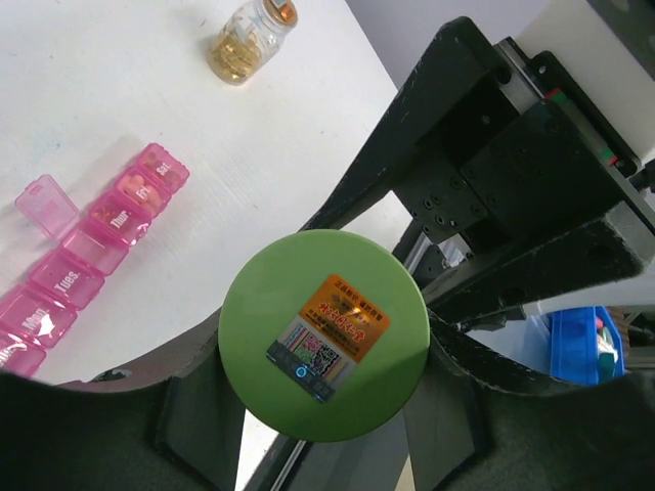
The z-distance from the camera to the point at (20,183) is 27 centimeters.
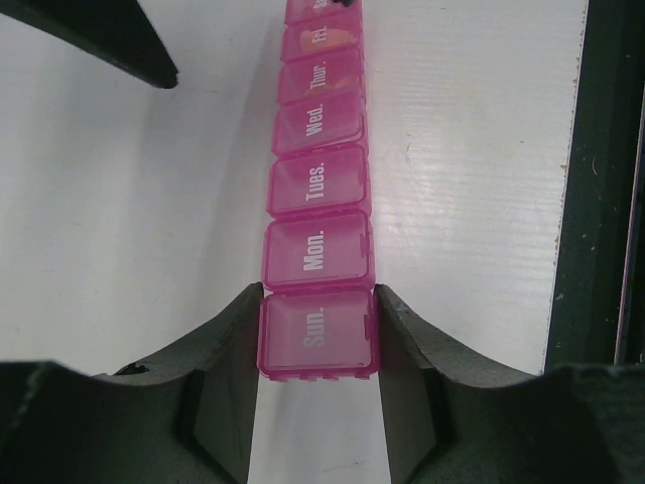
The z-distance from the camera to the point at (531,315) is 19 centimeters.
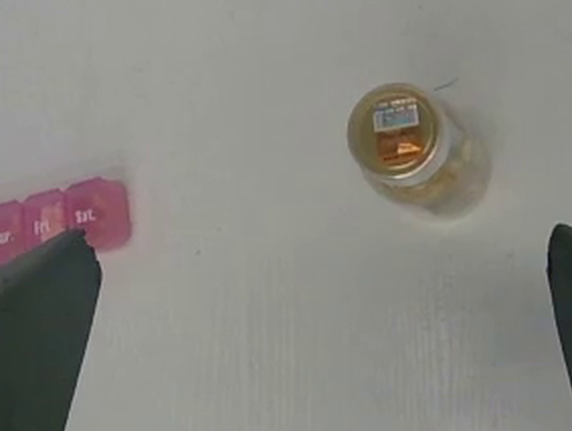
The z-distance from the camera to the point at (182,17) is 46 centimeters.
